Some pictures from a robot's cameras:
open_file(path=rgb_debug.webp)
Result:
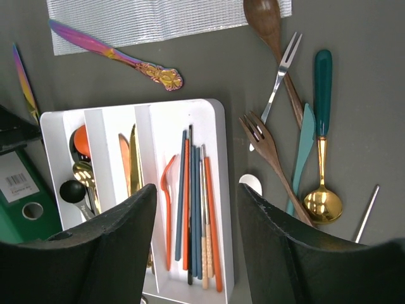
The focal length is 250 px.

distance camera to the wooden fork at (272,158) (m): 0.271
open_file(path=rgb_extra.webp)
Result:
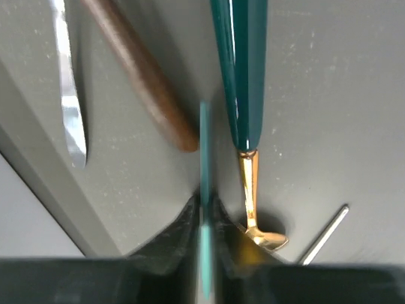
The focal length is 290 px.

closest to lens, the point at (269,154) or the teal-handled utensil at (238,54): teal-handled utensil at (238,54)
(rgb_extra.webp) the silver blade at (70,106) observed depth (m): 0.112
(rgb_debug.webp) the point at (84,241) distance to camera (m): 0.064
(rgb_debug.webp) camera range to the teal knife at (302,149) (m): 0.259
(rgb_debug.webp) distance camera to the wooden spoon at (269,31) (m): 0.245
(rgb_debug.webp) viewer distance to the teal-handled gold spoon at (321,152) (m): 0.253
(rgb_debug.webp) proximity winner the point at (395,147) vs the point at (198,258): point at (395,147)
